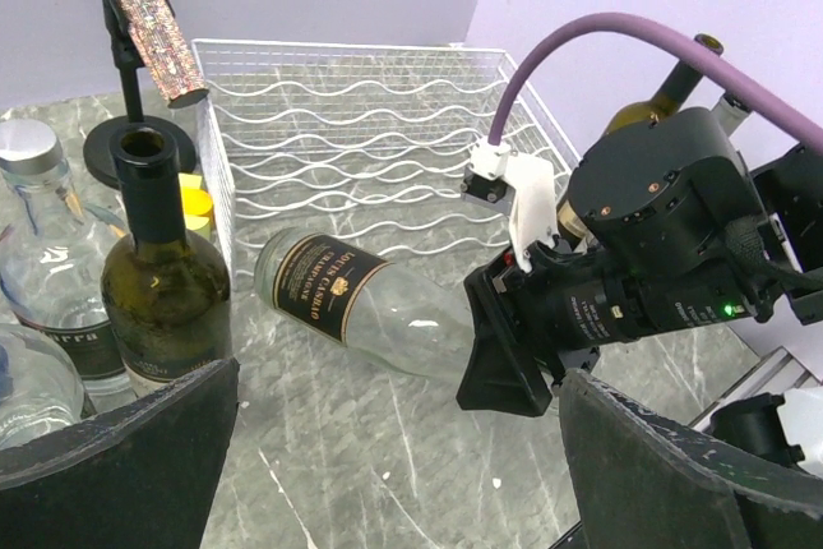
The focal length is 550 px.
Q1. Suppose each object is pasted where the other one was. Is the silver cap at column 22, row 139 now to the right or left of the bottle at column 165, row 271?
A1. right

Q2. If you nudge a selection box from the bottle at column 165, row 271 to the dark label at column 326, row 268 on this image using arrow keys, do you press left or right?
A2. right

Q3. Turning the picture 90 degrees anticlockwise into portrait, which half would hold the silver cap at column 22, row 139, the bottom or top?
A3. bottom

